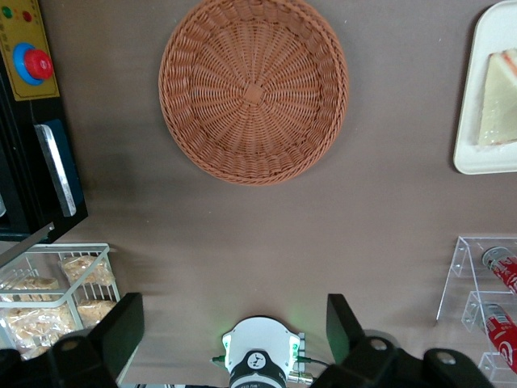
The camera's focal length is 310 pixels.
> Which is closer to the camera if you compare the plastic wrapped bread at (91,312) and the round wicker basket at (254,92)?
round wicker basket
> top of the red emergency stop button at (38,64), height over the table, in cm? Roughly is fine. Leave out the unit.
9
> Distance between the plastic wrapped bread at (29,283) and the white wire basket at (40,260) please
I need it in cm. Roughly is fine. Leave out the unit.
11
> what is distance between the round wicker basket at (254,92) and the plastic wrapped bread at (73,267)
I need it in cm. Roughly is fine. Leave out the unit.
53
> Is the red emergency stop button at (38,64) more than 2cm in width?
yes
